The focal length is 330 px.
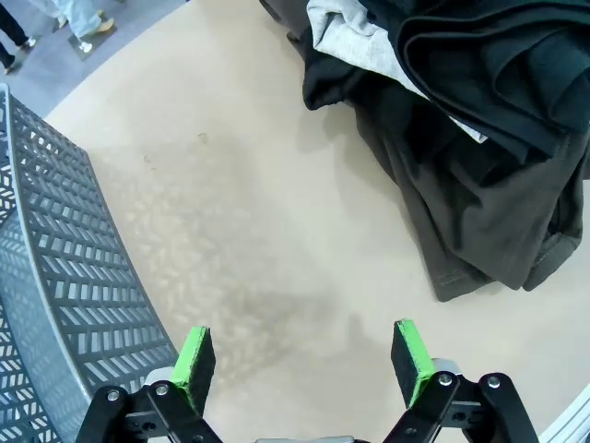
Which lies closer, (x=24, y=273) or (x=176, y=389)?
(x=176, y=389)

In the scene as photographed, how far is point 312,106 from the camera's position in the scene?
20.2cm

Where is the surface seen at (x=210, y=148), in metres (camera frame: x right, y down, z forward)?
(-0.073, -0.067, 0.282)

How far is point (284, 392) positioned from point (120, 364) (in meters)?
0.126

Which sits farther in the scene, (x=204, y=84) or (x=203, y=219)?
(x=204, y=84)

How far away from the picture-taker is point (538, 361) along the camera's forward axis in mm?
211

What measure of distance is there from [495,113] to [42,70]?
2.463m

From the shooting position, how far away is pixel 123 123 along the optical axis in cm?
30.3

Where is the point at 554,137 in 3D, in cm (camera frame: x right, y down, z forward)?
(12.8, -4.2, 12.3)

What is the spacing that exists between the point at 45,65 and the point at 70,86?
0.458 metres

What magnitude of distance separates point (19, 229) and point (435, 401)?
422 mm

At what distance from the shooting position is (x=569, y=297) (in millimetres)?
216

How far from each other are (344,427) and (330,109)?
263 mm

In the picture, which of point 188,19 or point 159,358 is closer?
point 159,358

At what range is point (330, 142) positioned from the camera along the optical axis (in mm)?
268

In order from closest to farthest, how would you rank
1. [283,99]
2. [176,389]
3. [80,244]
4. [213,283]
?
[176,389], [80,244], [213,283], [283,99]

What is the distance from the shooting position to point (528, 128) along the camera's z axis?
124 millimetres

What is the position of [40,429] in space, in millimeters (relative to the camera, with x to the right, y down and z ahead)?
(-271, 219, 227)

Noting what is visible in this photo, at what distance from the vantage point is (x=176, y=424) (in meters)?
0.073

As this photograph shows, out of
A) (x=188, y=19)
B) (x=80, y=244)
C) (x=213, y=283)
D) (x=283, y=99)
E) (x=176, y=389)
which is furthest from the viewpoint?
(x=188, y=19)

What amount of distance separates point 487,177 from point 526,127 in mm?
63

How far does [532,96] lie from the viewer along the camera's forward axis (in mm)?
117

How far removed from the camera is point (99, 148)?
0.992 feet
